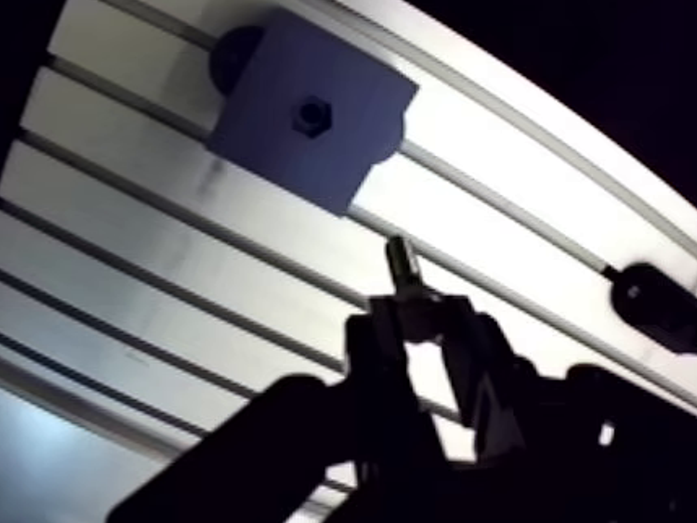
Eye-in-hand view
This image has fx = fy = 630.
**Question:** Give the depth of the bolt located at [403, 265] relative to the camera. In inches, please.
**Answer:** About 7.8 inches from the camera.

**Question:** What's the camera's distance to the spot at [44, 449] (inches)?
**Answer:** It's roughly 16.6 inches from the lens.

**Question:** Compute the depth of the spot at [205, 343] in camera coordinates. In inches, please.
**Answer:** 16.0 inches, roughly.

